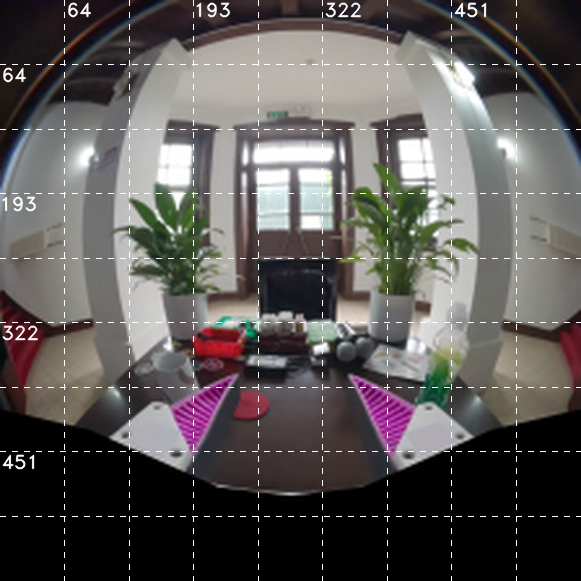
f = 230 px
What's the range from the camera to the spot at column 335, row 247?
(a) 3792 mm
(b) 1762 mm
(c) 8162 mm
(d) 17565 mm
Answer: (a) 3792 mm
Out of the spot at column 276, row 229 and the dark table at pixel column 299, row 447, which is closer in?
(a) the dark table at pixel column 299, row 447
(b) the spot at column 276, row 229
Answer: (a) the dark table at pixel column 299, row 447
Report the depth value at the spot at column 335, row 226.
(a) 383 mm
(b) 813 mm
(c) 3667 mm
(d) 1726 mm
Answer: (c) 3667 mm
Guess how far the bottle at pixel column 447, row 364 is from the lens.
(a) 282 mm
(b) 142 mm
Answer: (a) 282 mm
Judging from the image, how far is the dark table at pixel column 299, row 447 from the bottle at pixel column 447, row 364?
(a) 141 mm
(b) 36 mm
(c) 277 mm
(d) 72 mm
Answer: (c) 277 mm
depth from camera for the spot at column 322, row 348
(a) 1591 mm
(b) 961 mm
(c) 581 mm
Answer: (c) 581 mm
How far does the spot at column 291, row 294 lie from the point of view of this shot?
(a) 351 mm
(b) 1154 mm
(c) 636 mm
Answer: (b) 1154 mm
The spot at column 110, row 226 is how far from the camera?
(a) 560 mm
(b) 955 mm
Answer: (b) 955 mm
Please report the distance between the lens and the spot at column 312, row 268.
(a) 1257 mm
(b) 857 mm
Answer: (a) 1257 mm
